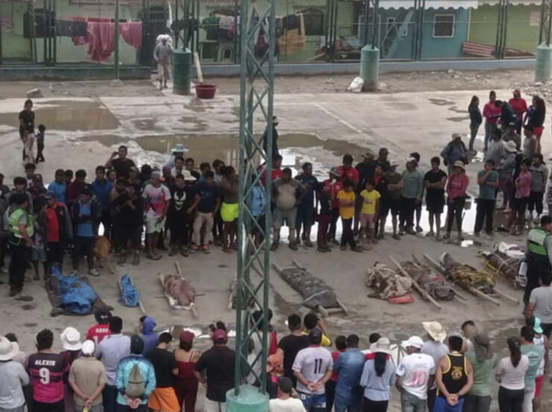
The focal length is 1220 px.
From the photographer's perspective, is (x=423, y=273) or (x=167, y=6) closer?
(x=423, y=273)

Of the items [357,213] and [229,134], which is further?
[229,134]

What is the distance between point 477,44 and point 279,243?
19281 millimetres

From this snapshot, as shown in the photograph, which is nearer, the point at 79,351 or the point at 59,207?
the point at 79,351

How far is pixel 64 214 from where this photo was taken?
16679mm

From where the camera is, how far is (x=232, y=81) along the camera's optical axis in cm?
3300

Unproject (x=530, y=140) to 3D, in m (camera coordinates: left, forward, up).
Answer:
(-4.69, 22.50, 1.20)

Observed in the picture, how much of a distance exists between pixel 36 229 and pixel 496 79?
816 inches

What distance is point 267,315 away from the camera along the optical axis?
38.0 ft

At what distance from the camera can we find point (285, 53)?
114 ft

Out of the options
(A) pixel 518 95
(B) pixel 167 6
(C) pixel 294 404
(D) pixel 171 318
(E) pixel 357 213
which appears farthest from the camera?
(B) pixel 167 6

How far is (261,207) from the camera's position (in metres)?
16.3

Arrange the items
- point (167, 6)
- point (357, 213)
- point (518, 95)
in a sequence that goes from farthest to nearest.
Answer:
point (167, 6) → point (518, 95) → point (357, 213)

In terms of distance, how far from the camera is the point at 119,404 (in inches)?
479

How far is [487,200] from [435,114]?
9.80 metres

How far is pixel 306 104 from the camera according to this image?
30.0 m

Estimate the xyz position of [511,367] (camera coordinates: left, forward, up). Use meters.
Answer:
(-2.42, 12.57, -1.66)

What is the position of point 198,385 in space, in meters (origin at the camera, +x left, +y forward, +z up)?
(0.81, 12.66, -1.86)

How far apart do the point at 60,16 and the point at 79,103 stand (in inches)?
169

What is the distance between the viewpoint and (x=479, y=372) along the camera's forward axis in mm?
12559

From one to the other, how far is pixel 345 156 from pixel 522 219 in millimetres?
3566

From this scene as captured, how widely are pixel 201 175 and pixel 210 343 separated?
3874 millimetres

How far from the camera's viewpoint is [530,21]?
37249 millimetres
